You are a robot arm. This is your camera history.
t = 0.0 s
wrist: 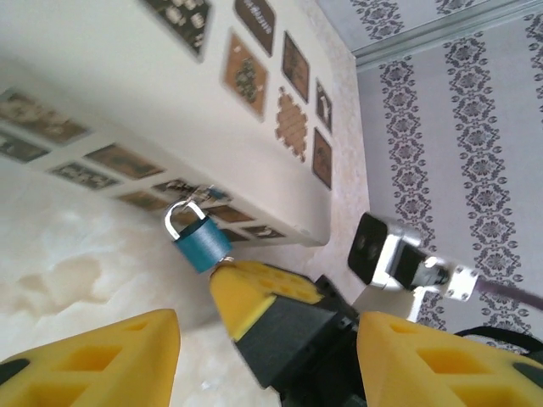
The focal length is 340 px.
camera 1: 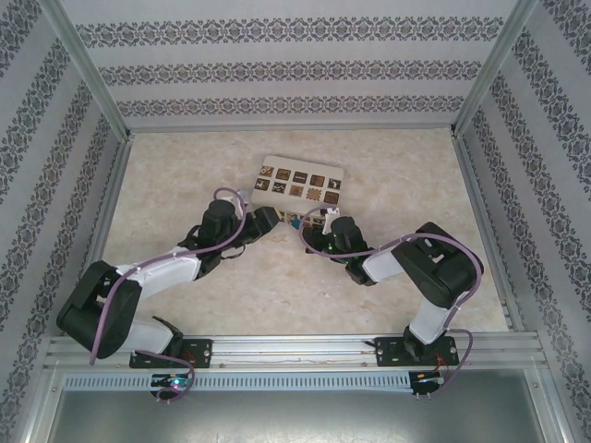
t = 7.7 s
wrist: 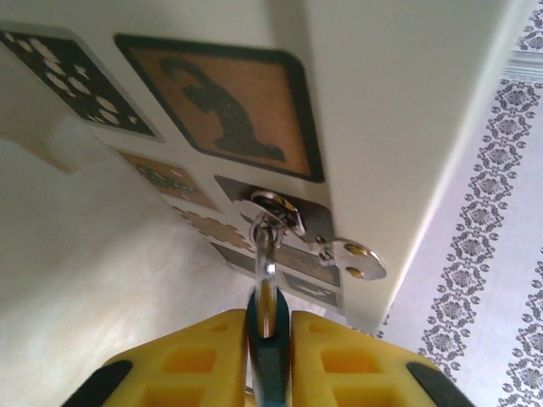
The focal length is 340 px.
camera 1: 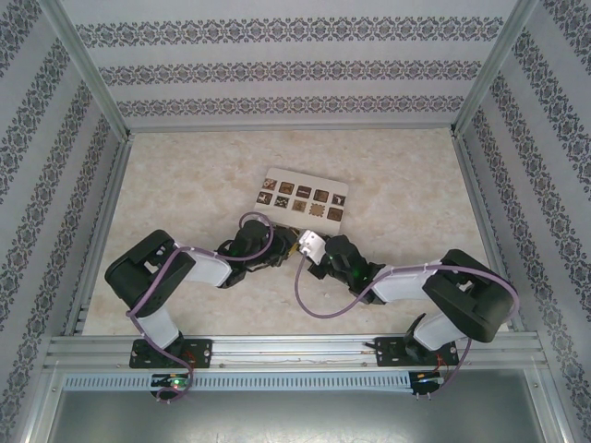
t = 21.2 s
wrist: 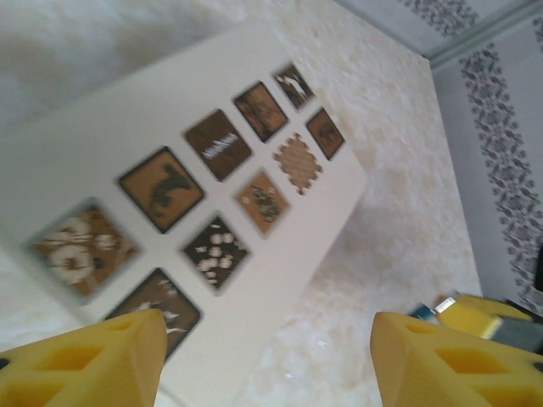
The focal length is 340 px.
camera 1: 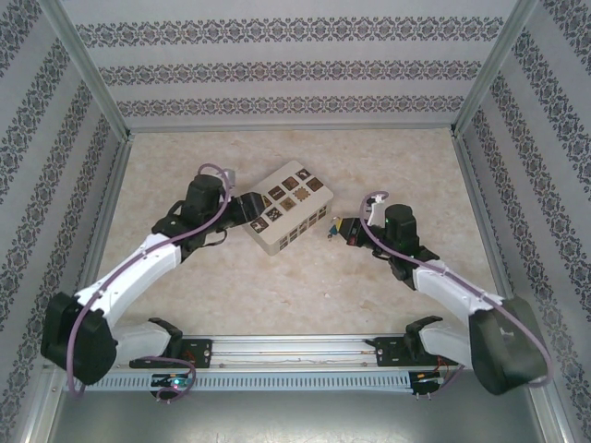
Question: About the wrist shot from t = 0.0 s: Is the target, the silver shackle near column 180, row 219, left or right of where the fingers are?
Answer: left

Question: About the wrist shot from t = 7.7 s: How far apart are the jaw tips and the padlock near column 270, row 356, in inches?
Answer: 0.8

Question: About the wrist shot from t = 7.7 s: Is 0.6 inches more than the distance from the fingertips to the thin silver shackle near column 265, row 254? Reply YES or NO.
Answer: NO

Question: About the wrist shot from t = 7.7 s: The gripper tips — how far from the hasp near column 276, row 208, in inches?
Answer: 1.5

